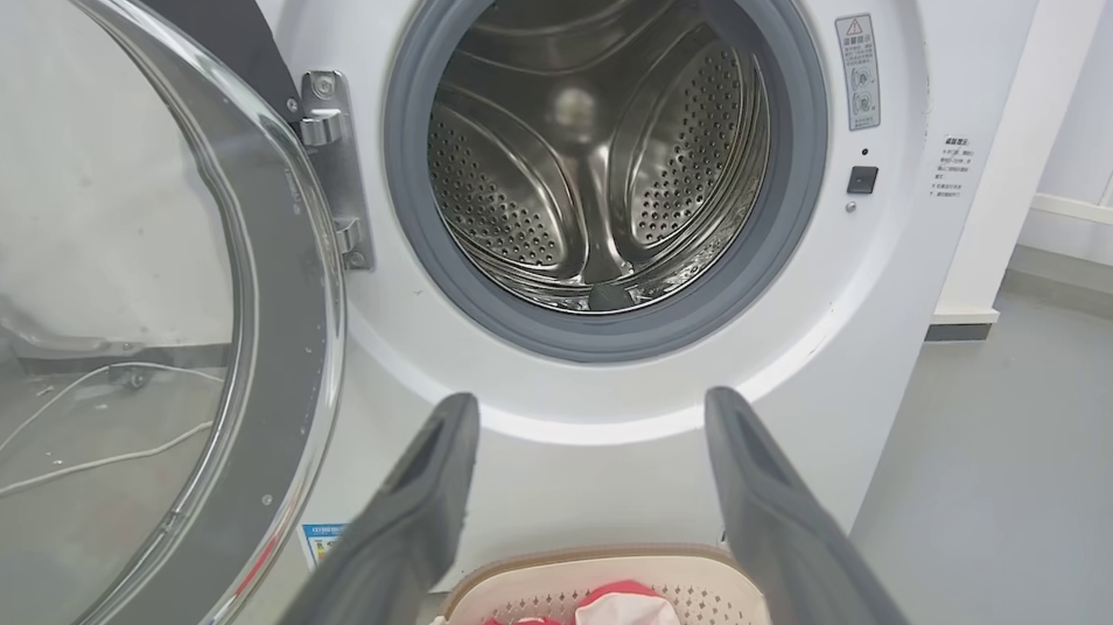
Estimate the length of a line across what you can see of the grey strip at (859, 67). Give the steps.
Physical size ≈ 8.3 cm
Opposite edges: (853, 16), (868, 129)
Size in pixels = sqrt((868 - 853)^2 + (129 - 16)^2) = 114 px
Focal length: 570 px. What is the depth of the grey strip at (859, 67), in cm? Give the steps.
Depth = focal length * physical size / size in pixels = 570 * 8.3 / 114 = 41.5 cm
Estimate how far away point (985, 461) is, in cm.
94.2
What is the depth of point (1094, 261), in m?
1.63
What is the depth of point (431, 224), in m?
0.45
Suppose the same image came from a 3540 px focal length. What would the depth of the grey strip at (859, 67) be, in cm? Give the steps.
Depth = focal length * physical size / size in pixels = 3540 * 8.3 / 114 = 257.7 cm
